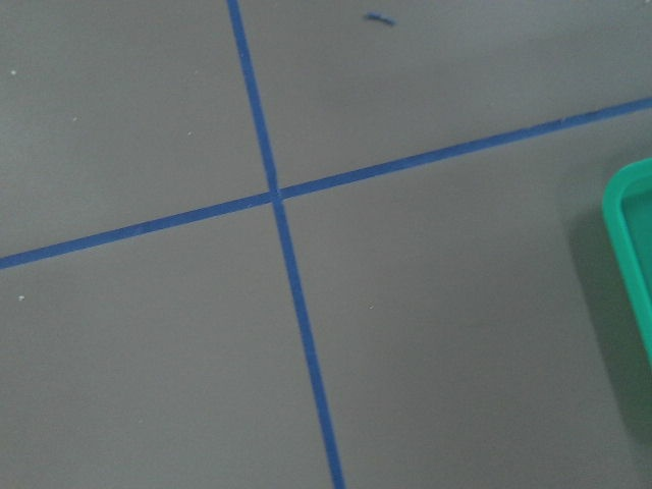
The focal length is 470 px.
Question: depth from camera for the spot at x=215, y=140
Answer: Around 42.6 cm.

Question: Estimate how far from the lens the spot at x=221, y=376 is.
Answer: Its depth is about 40.8 cm.

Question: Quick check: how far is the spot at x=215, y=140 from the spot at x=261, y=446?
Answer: Roughly 27.1 cm.

